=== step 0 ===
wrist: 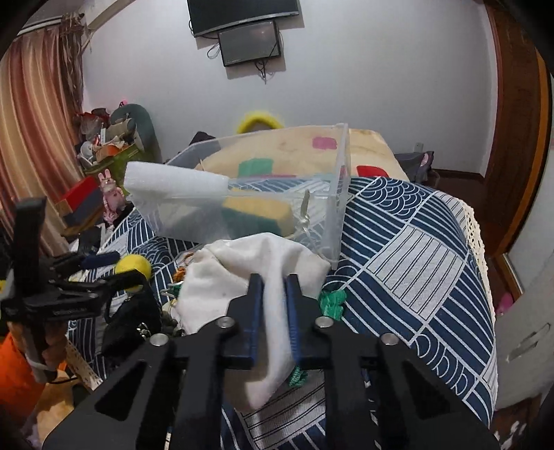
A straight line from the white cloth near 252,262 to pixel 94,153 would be 72.8 inches long.
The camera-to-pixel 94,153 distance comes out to 46.1 inches.
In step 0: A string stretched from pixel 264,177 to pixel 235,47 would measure 52.2 inches.
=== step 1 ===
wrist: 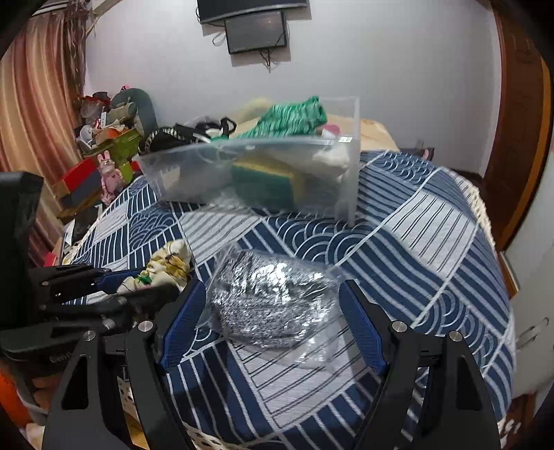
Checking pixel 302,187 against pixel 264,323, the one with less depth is pixel 264,323.
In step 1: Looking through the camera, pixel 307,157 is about 5.7 inches away.
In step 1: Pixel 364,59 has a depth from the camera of 39.6 inches.
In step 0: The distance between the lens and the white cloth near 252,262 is 4.6 inches.
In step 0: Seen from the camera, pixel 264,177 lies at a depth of 12.7 inches.
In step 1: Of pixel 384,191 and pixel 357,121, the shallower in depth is pixel 357,121.
